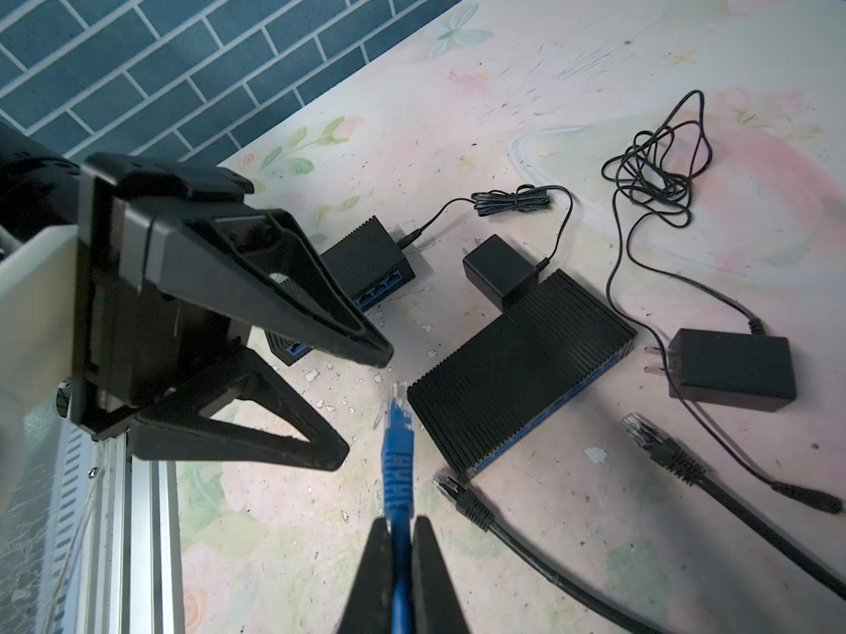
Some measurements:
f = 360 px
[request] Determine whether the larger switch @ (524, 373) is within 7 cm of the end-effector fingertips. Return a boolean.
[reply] false
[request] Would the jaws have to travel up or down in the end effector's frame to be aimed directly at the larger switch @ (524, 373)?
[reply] down
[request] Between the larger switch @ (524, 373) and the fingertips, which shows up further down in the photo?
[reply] the fingertips
